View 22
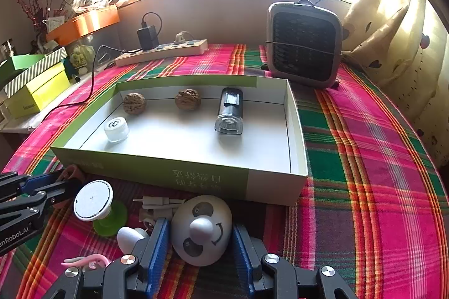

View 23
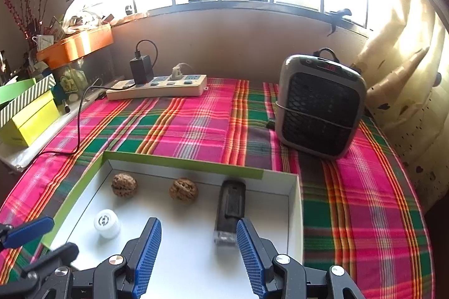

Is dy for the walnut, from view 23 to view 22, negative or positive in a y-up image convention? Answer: positive
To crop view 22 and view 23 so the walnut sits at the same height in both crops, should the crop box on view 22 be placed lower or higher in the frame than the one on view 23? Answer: higher
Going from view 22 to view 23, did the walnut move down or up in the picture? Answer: down
